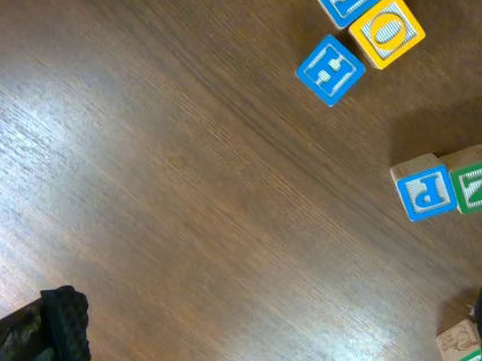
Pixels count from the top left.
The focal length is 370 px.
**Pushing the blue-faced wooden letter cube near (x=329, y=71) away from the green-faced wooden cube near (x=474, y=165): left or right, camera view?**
left

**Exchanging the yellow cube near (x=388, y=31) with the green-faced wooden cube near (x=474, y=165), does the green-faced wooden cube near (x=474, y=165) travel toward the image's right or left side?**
left

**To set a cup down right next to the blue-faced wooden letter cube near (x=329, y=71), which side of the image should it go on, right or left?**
right

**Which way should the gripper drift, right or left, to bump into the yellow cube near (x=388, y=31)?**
right

